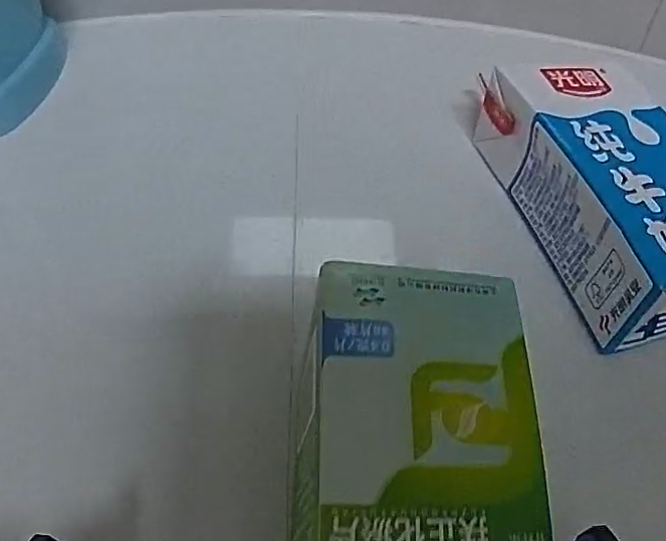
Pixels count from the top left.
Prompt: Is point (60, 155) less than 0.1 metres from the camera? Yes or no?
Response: no

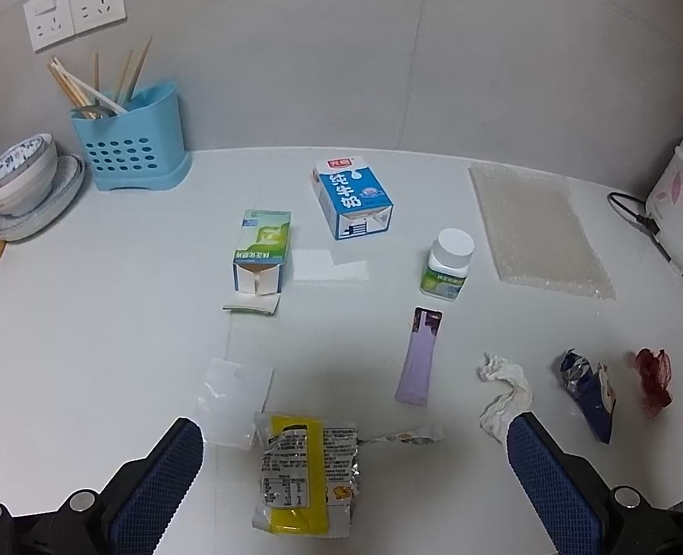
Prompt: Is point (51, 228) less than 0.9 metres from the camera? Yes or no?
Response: yes

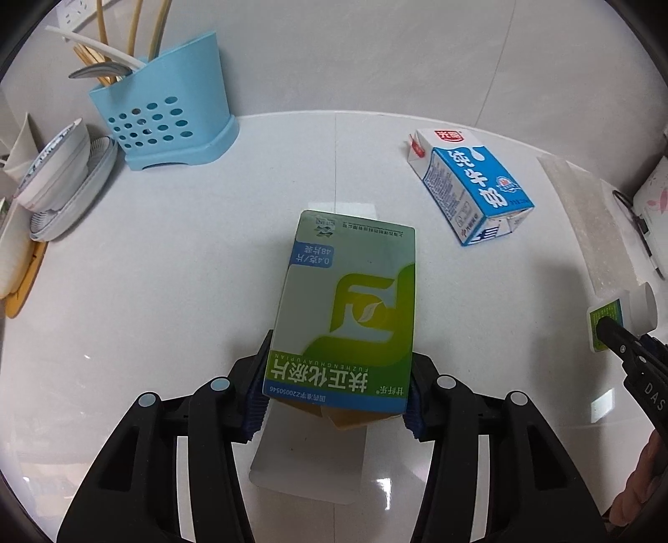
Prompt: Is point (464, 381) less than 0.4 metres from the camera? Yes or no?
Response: yes

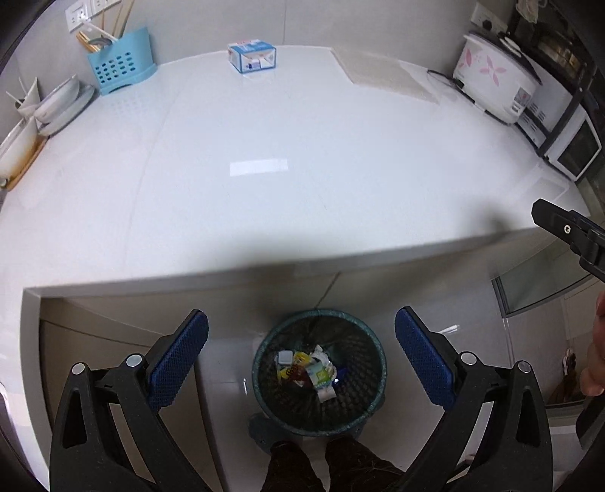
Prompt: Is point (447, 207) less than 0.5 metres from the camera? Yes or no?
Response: yes

